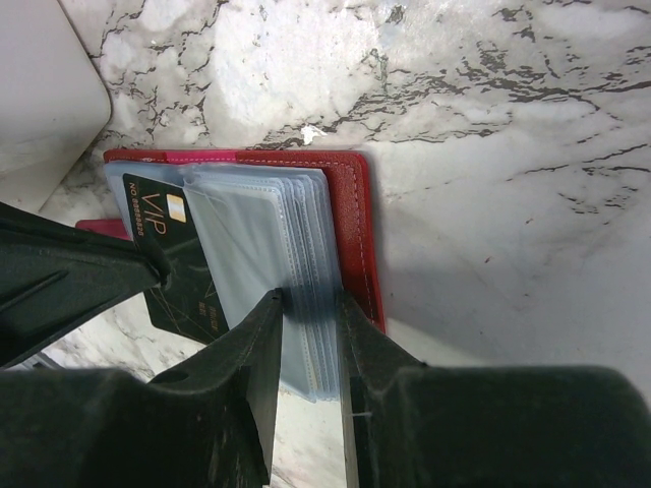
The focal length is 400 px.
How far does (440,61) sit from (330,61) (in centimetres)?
3.4

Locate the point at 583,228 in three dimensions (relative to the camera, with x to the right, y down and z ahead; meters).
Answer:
(0.063, -0.005, 0.098)

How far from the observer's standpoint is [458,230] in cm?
11.7

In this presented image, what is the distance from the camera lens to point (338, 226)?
0.448 ft

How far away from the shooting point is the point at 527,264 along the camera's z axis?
0.109 meters

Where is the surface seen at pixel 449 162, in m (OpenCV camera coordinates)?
(0.033, -0.023, 0.110)

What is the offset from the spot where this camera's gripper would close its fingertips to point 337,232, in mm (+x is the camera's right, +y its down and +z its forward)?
(9, -24, -12)

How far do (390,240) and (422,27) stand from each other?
0.063 meters

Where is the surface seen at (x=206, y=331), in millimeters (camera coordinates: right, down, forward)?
(-61, 42, 198)

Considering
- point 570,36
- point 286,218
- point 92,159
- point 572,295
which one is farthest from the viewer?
point 92,159

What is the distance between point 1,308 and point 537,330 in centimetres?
20.4

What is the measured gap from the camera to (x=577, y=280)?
0.104 meters

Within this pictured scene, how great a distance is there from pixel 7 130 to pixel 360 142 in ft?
0.457

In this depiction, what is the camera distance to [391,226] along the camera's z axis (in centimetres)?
13.0

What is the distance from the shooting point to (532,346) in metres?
0.119

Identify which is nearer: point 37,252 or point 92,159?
point 37,252

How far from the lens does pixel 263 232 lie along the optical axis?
0.452 feet

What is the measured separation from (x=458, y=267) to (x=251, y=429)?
0.075m

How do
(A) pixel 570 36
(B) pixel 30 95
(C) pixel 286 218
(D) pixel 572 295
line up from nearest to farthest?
(A) pixel 570 36 < (D) pixel 572 295 < (C) pixel 286 218 < (B) pixel 30 95

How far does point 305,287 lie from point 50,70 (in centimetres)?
14.5

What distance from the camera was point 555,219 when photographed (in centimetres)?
10.0

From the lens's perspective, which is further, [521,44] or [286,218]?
[286,218]

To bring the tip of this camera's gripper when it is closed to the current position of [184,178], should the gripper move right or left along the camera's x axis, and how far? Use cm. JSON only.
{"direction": "left", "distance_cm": 5.0}

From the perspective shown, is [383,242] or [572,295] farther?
[383,242]

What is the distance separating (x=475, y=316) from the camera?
0.414 feet

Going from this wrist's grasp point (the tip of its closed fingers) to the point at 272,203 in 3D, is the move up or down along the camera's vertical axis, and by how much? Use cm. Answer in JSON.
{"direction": "up", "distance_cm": 3.3}

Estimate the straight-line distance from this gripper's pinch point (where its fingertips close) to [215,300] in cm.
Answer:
5.4
